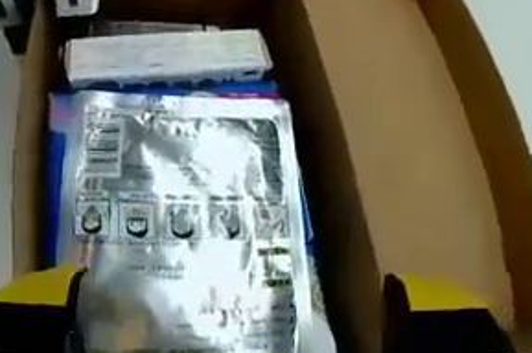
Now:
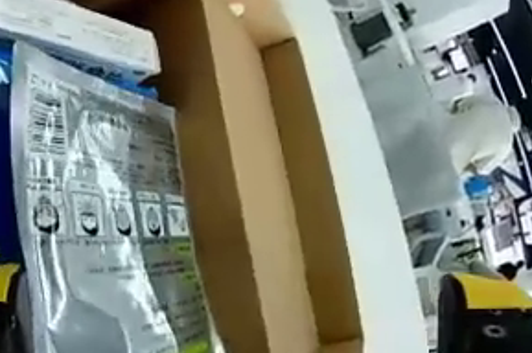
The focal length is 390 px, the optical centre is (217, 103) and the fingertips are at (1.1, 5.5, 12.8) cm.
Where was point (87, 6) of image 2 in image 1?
[208, 23]
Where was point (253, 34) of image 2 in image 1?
out of view
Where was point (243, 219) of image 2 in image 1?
[362, 200]
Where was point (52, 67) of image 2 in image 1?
[112, 100]
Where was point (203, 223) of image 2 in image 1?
[330, 209]
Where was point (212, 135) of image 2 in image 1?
[328, 116]
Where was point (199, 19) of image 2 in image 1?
out of view
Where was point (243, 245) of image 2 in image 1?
[363, 229]
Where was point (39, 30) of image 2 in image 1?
[129, 67]
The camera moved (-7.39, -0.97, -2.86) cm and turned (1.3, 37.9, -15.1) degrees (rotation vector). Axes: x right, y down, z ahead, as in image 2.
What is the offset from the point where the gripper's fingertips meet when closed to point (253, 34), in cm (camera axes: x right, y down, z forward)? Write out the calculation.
Match in image 1: out of view, so can't triangulate
Depth by eye ≈ 35.7 cm
Right of the camera ≈ 3.3 cm
Down from the camera ≈ -6.5 cm
From the fingertips = (right, down, depth) − fingertips = (3.3, -6.5, 35.7) − (1.1, 5.5, 12.8) = (2.2, -12.0, 22.9) cm
Between the fingers? no
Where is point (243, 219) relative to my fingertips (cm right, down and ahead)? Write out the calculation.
Match in image 1: (362, 200)
Lens distortion: noticeable, but triangulation still works here
Without the rotation = (362, 200) rotated by (-1.3, -37.9, 15.1) degrees = (64, 210)
Shift in x = 64 − 243 = -179 px
Pixels from centre = 64 − 217 = -153 px
Depth = (focal length × move right − pixels from centre × move ahead) / shift = (390 × (-7.39) − (-153) × (-2.86)) / (-179) = (-2882.1 − 437.58) / (-179) = -3319.68 / (-179) = 18.5 cm
Right of the camera ≈ 1.3 cm
Down from the camera ≈ 5.7 cm
From the fingertips = (right, down, depth) − fingertips = (1.3, 5.7, 18.5) − (1.1, 5.5, 12.8) = (0.2, 0.2, 5.7) cm
Between the fingers? no
